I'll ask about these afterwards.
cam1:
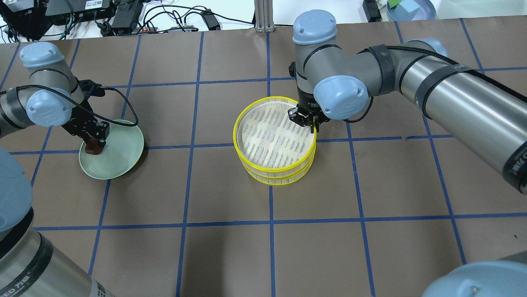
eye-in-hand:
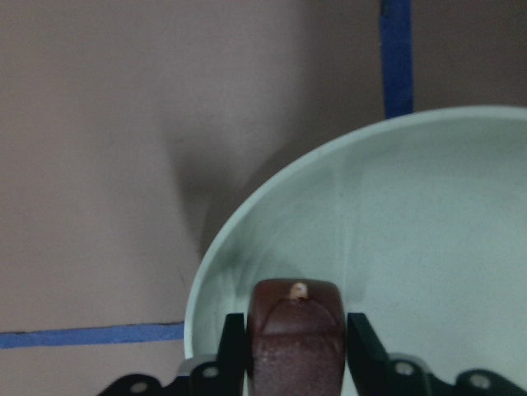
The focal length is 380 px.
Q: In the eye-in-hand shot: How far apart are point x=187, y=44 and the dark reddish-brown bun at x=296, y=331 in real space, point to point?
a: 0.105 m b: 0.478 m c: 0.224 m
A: a
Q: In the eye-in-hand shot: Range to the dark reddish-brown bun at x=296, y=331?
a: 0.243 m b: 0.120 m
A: b
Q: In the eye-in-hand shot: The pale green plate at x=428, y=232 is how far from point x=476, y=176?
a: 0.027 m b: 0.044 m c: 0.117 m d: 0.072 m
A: a
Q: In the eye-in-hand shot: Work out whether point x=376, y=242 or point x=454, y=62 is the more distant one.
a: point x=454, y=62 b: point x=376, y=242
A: b
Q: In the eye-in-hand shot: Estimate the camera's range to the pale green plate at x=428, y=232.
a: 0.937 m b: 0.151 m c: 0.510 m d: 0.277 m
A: b
